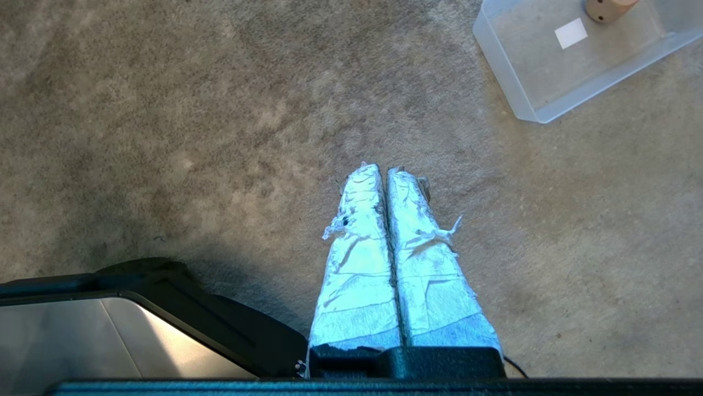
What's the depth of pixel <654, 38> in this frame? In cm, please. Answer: 51.6 cm
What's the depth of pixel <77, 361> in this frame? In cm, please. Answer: 34.5 cm
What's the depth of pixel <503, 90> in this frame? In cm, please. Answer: 52.0 cm
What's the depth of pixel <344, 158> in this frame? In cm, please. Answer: 54.6 cm
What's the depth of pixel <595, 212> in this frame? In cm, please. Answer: 55.0 cm
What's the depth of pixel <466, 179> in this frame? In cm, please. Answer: 54.7 cm
